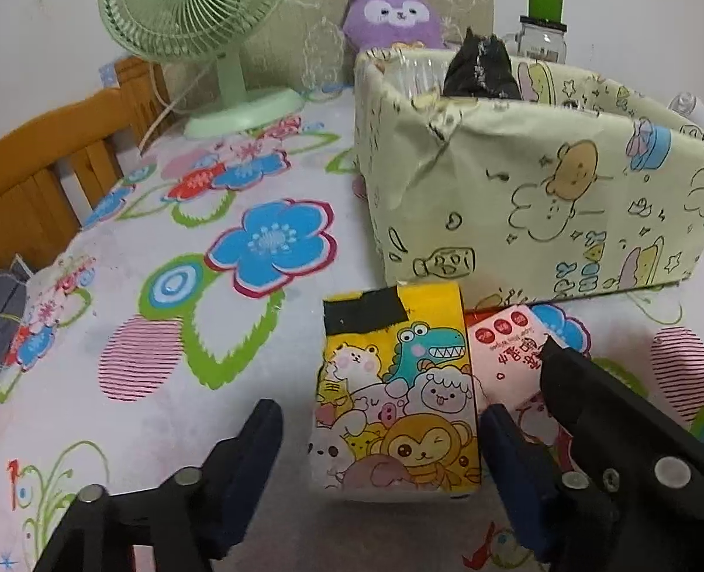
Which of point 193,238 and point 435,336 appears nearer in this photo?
point 435,336

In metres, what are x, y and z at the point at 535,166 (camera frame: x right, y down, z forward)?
(0.058, -0.040, 0.101)

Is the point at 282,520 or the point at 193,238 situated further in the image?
the point at 193,238

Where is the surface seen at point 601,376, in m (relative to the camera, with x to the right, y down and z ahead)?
(0.054, 0.019, 0.063)

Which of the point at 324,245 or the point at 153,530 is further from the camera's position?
the point at 324,245

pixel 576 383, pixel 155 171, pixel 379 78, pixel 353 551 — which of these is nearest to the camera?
pixel 576 383

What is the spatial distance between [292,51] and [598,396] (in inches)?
23.95

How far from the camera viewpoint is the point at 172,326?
0.18m

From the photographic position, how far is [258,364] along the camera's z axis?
0.15 metres

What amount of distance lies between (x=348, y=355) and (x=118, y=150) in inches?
26.36

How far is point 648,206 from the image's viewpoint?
11.5 cm

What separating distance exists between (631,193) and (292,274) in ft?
0.56

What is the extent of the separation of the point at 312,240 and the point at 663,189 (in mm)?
192

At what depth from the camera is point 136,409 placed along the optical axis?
0.458 feet

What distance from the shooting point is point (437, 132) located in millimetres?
92

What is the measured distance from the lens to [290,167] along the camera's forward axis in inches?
11.69

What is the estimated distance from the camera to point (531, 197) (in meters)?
0.11

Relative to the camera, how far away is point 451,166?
3.93 inches

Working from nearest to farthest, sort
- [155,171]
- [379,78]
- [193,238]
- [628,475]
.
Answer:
1. [628,475]
2. [379,78]
3. [193,238]
4. [155,171]

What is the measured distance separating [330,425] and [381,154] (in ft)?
0.30

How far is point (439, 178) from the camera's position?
0.10 m

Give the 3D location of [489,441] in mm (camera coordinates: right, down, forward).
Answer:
(38, 43, 88)

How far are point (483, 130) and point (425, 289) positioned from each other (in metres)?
0.06
